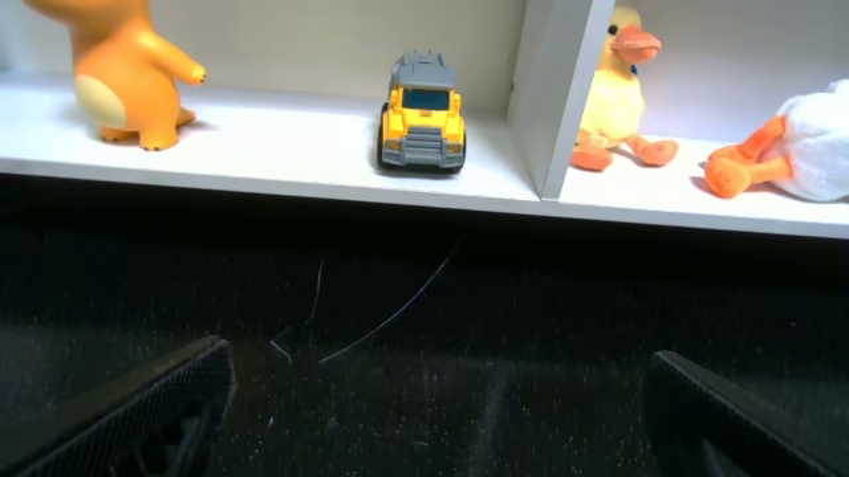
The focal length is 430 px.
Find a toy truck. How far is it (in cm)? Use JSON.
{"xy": [422, 125], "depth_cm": 28.1}
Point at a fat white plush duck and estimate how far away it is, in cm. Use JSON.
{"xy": [791, 157], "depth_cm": 30.9}
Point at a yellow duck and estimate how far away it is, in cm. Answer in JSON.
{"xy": [614, 107], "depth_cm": 34.2}
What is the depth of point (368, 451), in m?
0.234
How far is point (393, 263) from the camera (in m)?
0.377
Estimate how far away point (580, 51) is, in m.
0.251
